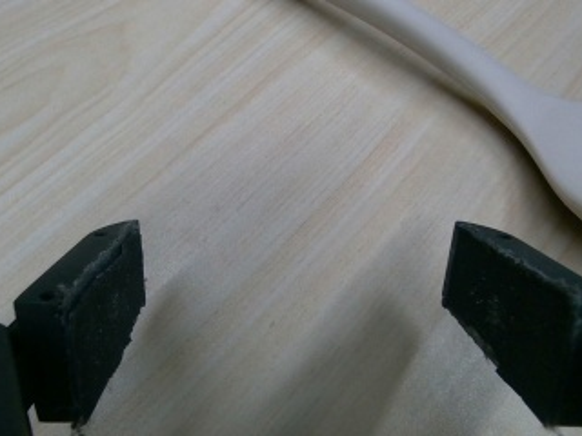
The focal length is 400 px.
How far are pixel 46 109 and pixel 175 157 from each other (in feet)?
0.168

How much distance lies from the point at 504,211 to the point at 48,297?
0.431 feet

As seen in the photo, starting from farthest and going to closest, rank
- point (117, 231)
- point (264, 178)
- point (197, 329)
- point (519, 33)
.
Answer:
point (519, 33), point (264, 178), point (197, 329), point (117, 231)

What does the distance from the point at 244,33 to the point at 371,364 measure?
129 millimetres

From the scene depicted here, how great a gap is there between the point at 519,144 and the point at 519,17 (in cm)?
6.5

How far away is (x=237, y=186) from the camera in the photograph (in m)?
0.128

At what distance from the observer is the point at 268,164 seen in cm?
13.2

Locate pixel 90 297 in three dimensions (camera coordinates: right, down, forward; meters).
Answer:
(-0.035, 0.014, 0.066)

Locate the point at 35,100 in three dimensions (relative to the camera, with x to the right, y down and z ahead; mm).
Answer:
(-91, -42, 134)

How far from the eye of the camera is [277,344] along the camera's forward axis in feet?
0.361

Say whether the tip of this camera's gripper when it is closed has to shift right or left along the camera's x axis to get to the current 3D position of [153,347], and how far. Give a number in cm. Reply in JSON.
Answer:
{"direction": "left", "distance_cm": 3.9}

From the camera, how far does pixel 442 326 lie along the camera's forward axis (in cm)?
11.7

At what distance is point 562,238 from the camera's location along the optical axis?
132 mm

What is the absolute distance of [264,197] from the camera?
0.127 meters

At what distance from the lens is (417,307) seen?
11.9 cm

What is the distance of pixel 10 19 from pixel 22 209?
88 millimetres

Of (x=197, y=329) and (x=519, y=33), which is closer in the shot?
(x=197, y=329)

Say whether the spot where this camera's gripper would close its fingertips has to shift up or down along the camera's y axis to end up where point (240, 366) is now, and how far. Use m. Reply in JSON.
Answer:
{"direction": "down", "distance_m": 0.033}

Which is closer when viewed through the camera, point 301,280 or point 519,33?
point 301,280

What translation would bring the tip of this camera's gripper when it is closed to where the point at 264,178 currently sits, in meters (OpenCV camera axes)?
(-0.009, -0.020, 0.016)

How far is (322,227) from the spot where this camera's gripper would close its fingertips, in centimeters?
1.5

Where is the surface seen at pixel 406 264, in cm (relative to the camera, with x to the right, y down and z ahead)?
(3.5, 1.4, 12.3)

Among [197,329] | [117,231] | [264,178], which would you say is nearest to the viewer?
[117,231]

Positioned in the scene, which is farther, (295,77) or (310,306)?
(295,77)

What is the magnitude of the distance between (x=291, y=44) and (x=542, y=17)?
107 mm

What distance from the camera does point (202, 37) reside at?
6.02 inches

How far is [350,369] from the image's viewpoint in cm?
11.0
